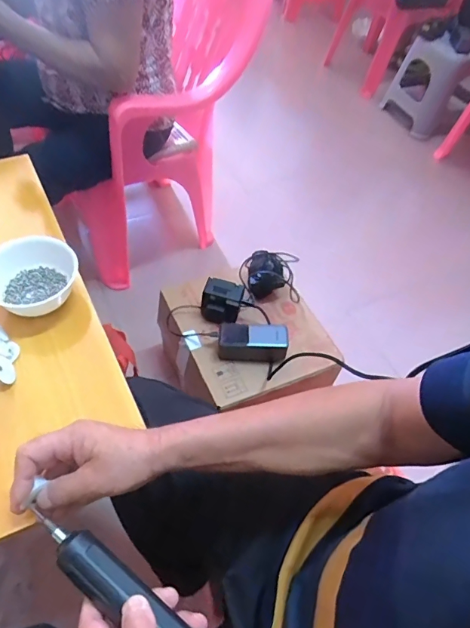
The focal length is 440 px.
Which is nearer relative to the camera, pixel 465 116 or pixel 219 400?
pixel 219 400

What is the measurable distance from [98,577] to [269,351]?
54.4cm

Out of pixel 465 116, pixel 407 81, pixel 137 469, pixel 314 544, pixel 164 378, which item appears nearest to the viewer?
pixel 137 469

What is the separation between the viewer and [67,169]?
40.52 inches

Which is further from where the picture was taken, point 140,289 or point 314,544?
point 140,289

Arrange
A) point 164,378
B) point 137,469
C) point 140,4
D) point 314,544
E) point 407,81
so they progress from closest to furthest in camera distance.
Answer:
point 137,469, point 314,544, point 140,4, point 164,378, point 407,81

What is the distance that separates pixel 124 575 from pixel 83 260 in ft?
3.61

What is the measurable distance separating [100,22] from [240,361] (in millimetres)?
637

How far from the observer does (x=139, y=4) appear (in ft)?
2.56

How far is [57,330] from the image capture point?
0.53 metres

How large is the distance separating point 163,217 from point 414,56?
1.25m

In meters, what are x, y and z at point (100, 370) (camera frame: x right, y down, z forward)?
(-0.153, 0.065, 0.488)

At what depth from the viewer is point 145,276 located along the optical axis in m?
1.17

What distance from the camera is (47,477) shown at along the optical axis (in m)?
0.39

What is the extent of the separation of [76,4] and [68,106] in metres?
0.21

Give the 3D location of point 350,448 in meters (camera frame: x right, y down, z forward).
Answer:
(0.105, 0.124, 0.401)

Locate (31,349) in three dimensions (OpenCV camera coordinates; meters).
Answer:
(-0.244, 0.042, 0.509)

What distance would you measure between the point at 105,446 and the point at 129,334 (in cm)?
92.5

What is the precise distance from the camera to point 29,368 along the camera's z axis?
1.599 ft

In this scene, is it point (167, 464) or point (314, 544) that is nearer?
point (167, 464)

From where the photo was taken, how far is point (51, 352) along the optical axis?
512mm

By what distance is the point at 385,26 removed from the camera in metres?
2.08

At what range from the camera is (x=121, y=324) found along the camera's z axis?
50.04 inches
